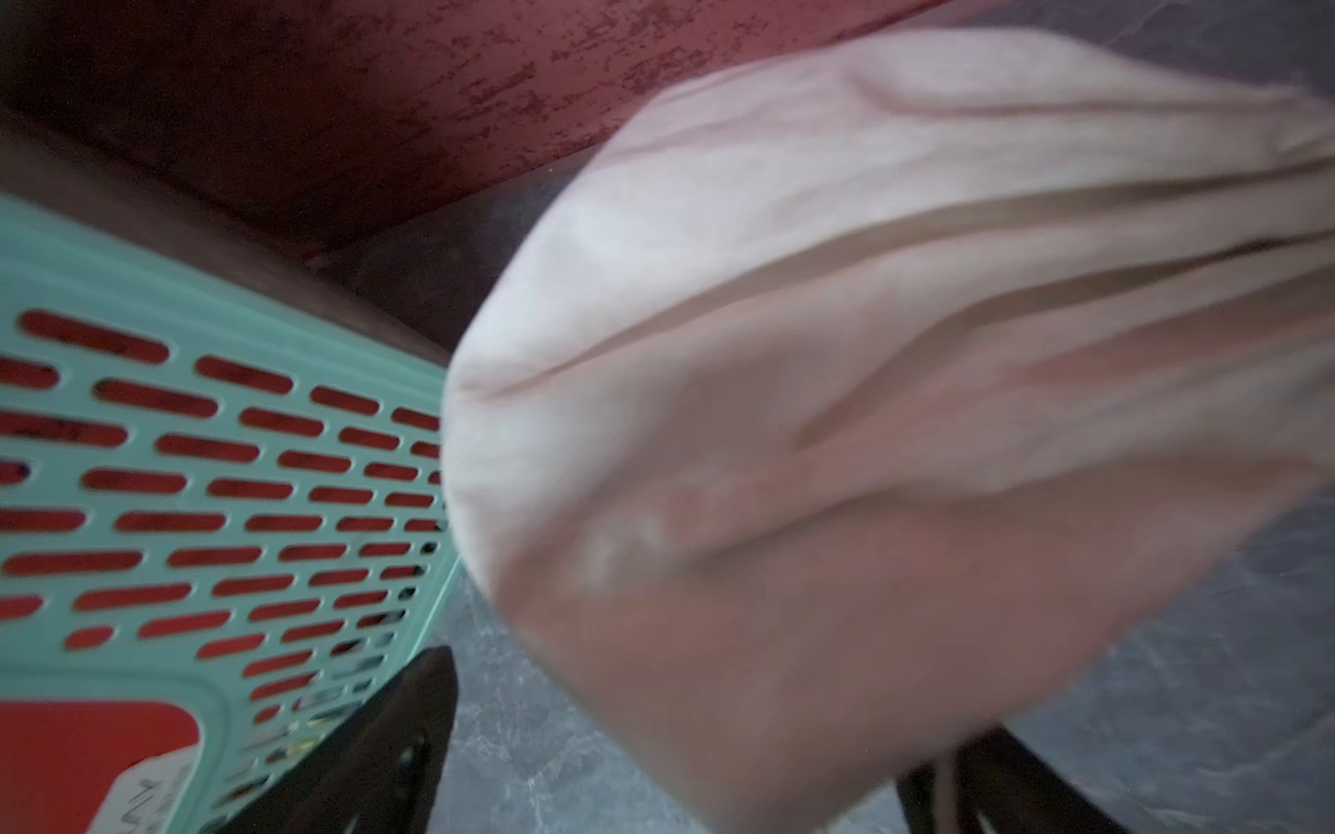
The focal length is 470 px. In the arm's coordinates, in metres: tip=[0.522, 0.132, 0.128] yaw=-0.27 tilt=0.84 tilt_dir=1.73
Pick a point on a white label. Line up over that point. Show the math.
White label: pixel (146, 791)
Spot straight below the gripper: (779, 612)
Error right in the picture: about -0.248 m
Error up in the picture: about -0.071 m
Picture right, in the arm's axes = (cos(yaw), sin(yaw)) = (cos(-0.27), sin(-0.27)) = (0.964, -0.267)
Picture up, in the arm's axes = (-sin(yaw), cos(yaw)) = (0.267, 0.964)
Move = error right * picture right + error up * picture up = -0.248 * (0.964, -0.267) + (-0.071) * (0.267, 0.964) = (-0.258, -0.002) m
New position = tip + move = (0.522, 0.132) + (-0.258, -0.002) = (0.264, 0.130) m
Length of the move = sqrt((-0.258)^2 + (-0.002)^2) = 0.258 m
Lined up to begin with (within 0.02 m)? 0.258 >= 0.02, so no
